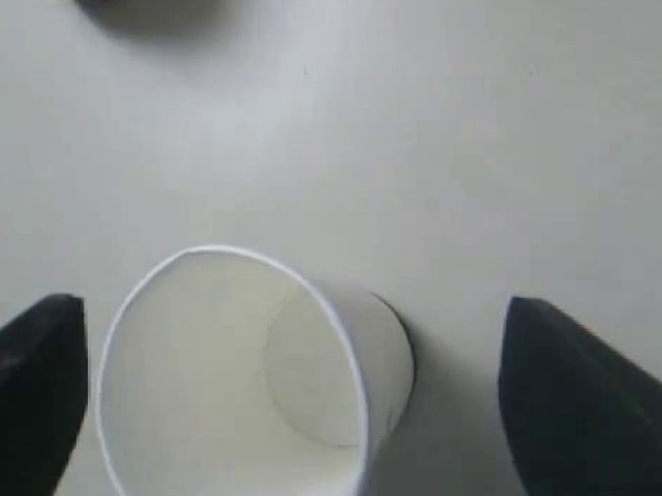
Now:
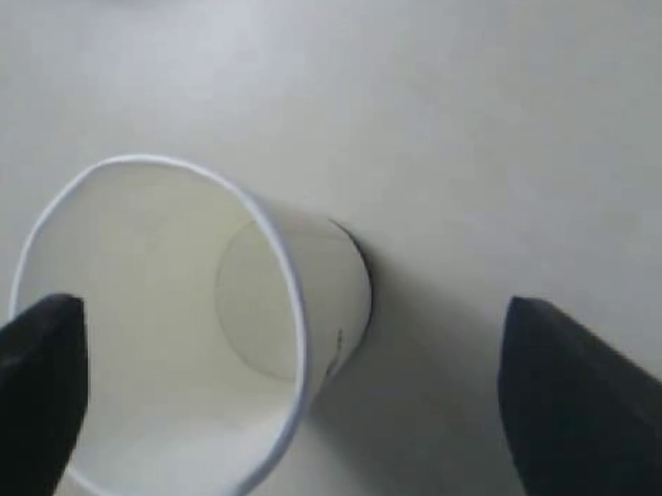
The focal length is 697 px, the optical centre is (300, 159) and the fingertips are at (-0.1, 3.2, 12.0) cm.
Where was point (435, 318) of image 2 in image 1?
[473, 397]
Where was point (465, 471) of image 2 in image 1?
out of view
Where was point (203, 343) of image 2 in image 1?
[257, 412]
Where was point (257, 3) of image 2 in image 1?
[315, 86]
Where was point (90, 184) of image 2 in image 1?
[171, 272]
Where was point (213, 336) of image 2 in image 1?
[265, 405]
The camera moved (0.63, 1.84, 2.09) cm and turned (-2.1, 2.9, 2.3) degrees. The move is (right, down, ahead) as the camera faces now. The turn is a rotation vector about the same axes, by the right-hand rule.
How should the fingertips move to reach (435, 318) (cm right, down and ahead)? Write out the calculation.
Match in image 1: (473, 397)
Lens distortion: small
With the camera's turn undone = (473, 397) rotated by (2.1, -2.9, -2.3) degrees = (443, 360)
Disparity in y = 360 - 318 = 42 px
Pixels from centre = 360 - 159 = 201 px
Depth = (focal length · move down - pixels from centre · move ahead) / disparity = (697 · 1.84 - 201 · 2.09) / 42 = (1282.48 - 420.09) / 42 = 862.39 / 42 = 20.5 cm
Right of the camera = (x - centre x) · depth / focal length = (435 - 300) · 20.5 / 697 = 4.0 cm
Down from the camera = (y - centre y) · depth / focal length = (318 - 159) · 20.5 / 697 = 4.7 cm
Offset = (right, down, depth) - fingertips = (4.0, 4.7, 20.5) - (-0.1, 3.2, 12.0) = (4.1, 1.5, 8.5) cm
Would closing now pinch that exact spot? no
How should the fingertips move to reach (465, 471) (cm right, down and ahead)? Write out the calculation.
Match in image 1: out of view, so can't triangulate
Depth by eye ≈ 20.1 cm
Right of the camera = (x - centre x) · depth / focal length = (465 - 300) · 20.1 / 697 = 4.8 cm
Down from the camera = (y - centre y) · depth / focal length = (471 - 159) · 20.1 / 697 = 9.0 cm
Offset = (right, down, depth) - fingertips = (4.8, 9.0, 20.1) - (-0.1, 3.2, 12.0) = (4.9, 5.8, 8.1) cm
Would closing now pinch that exact spot? no
